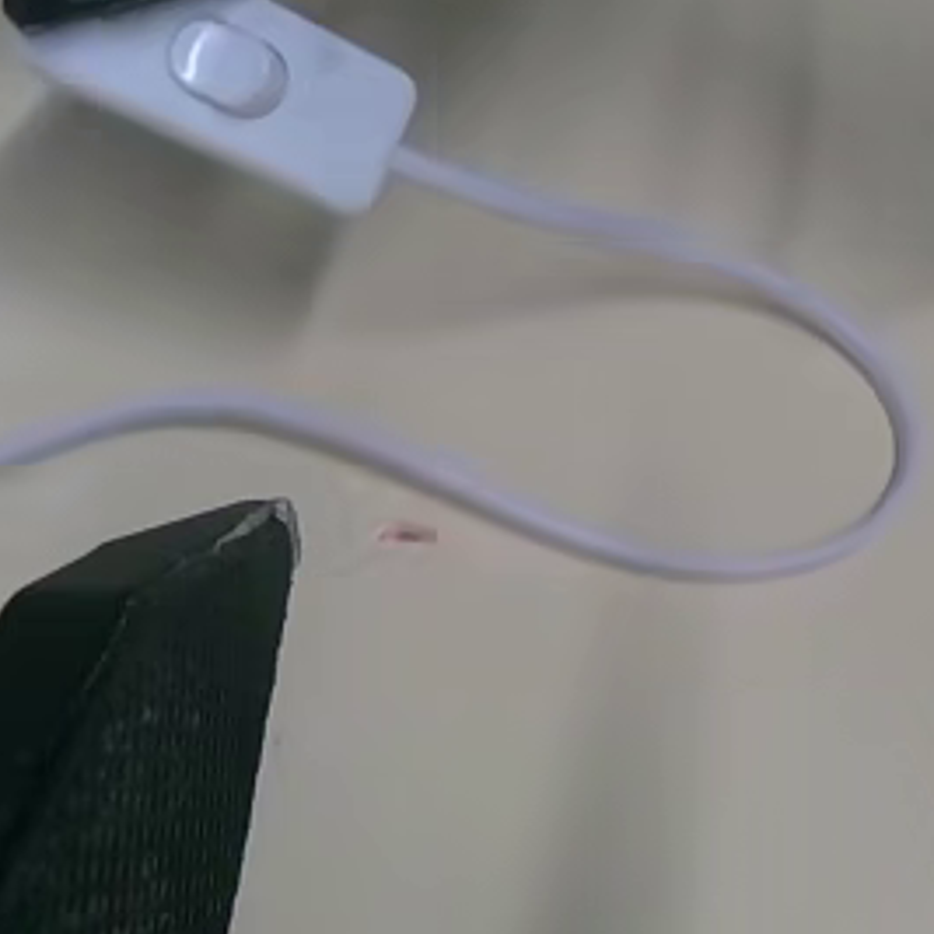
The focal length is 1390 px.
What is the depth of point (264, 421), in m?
0.230
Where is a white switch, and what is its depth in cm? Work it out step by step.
Position in the image: (225, 92)
Edges: (171, 39), (281, 94)
Size in the image = √((281 - 171)² + (94 - 39)²) = 123 px
Real size ≈ 1.8 cm
Distance = focal length × real size / size in the image = 1390 × 1.8 / 123 = 20.3 cm
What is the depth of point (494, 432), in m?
0.246
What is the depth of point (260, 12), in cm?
21.6
